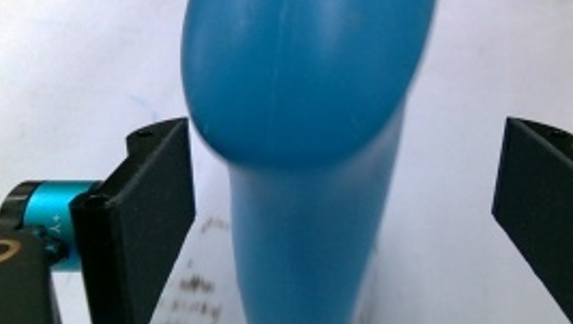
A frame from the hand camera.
[request] Would you say the point at column 282, row 146 sits under 19 cm away from the camera? Reply YES or NO.
[reply] YES
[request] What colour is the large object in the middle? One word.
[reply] Blue
[request] What distance is there between the point at column 48, row 91 and the point near column 312, row 97, in centimetres? Number only.
[reply] 29.8
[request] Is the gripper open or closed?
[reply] Open
[request] distance camera the point at column 537, row 108
(in centimetres) Number only.
[reply] 29.1
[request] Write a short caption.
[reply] A smooth, rounded plastic object stands between two black gripper fingers above a pale surface.
[request] Depth of the point near column 312, row 97 from the viewer, in centimetres? Number only.
[reply] 8.0
